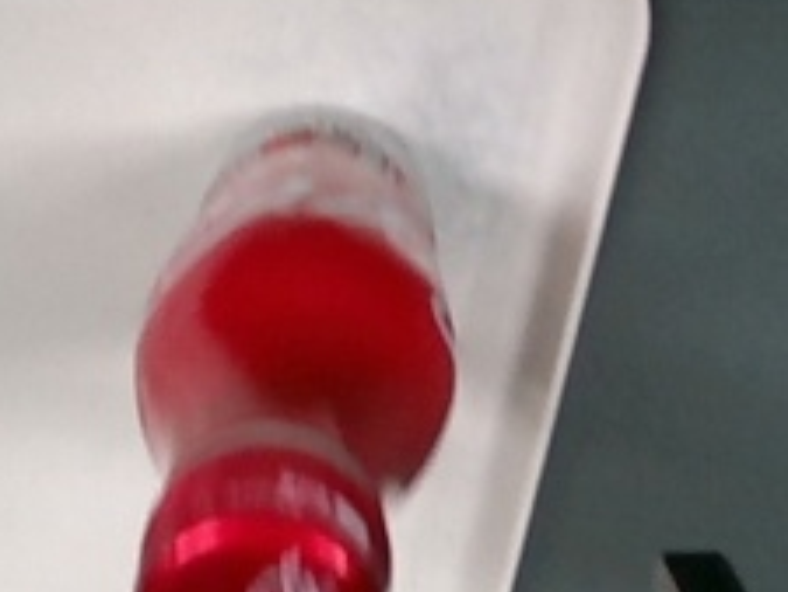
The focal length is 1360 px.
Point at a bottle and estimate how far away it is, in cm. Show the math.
Pixel: (292, 362)
Edge pixels: (140, 414), (442, 419)
Size in pixels = sqrt((442 - 140)**2 + (419 - 414)**2) = 302 px
Real size ~ 4.5 cm
Depth = focal length * real size / size in pixels = 1360 * 4.5 / 302 = 20.3 cm
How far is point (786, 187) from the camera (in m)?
0.321
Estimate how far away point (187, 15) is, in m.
0.314
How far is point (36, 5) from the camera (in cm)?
31.3
